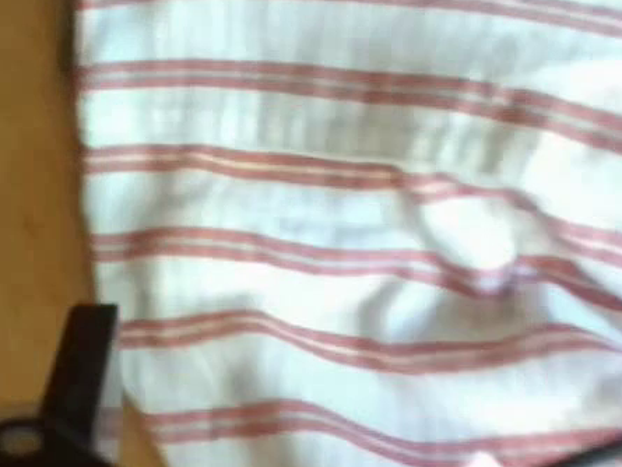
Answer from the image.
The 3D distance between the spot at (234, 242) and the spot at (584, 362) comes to 0.102 m.
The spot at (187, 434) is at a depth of 0.309 m.
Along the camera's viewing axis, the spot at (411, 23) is 0.282 m out.
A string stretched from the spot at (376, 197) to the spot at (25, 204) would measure 0.134 m.
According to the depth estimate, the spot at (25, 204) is 0.351 m from the camera.
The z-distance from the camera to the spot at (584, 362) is 0.268 m.
